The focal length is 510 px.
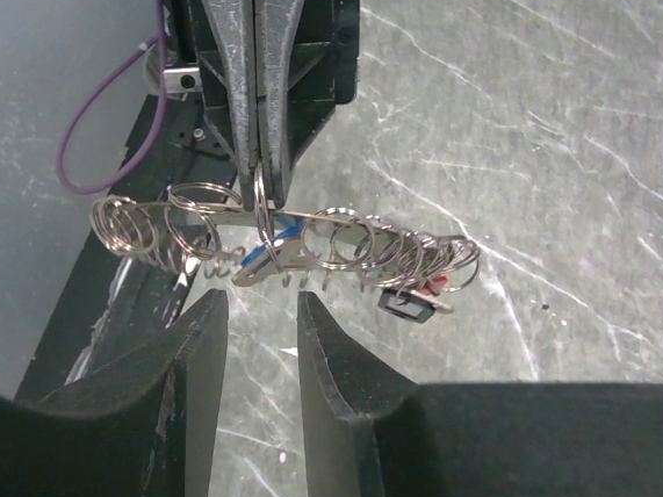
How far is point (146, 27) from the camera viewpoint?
1.809ft

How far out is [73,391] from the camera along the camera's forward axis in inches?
2.87

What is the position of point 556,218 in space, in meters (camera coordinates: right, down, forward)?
(0.200, -0.027, 0.474)

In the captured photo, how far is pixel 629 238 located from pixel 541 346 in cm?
12.6

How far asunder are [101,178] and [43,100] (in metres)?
0.130

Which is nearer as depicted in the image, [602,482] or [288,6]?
[602,482]

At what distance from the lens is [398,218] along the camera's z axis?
1.576 feet

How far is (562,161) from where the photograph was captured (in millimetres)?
489

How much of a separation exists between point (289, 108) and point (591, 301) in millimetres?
365

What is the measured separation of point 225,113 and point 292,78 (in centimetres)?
3.2

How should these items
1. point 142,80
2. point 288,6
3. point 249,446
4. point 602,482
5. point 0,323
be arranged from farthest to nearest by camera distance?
point 142,80 → point 0,323 → point 249,446 → point 288,6 → point 602,482

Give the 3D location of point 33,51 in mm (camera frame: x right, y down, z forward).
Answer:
(-352, -232, 553)

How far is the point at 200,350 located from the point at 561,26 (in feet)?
1.834

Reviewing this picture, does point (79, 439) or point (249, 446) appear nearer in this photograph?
point (79, 439)

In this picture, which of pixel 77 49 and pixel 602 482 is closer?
pixel 602 482

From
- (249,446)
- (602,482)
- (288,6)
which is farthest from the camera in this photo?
(249,446)

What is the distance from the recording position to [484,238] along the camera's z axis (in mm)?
472

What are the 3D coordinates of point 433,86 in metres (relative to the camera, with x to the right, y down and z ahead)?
(0.101, -0.163, 0.518)

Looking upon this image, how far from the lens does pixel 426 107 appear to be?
0.512 metres

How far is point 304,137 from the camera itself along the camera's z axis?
0.618 feet

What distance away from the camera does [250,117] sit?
0.138 m

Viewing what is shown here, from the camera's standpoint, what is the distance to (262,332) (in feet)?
1.495

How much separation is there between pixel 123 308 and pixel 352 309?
21.6cm
